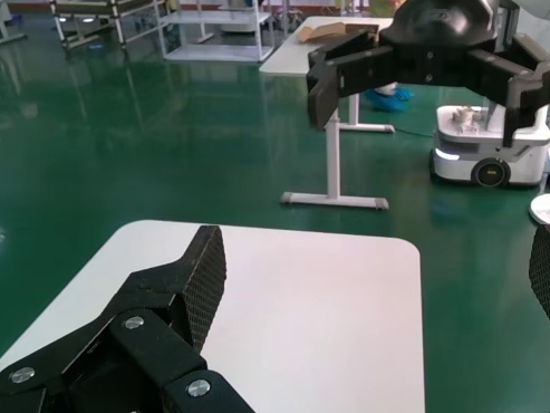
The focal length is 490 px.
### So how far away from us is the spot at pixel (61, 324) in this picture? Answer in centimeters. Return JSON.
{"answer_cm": 69.8}

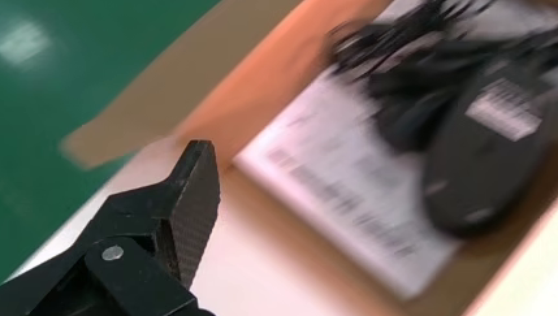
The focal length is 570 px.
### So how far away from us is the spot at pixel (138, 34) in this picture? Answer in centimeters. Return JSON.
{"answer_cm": 45.0}

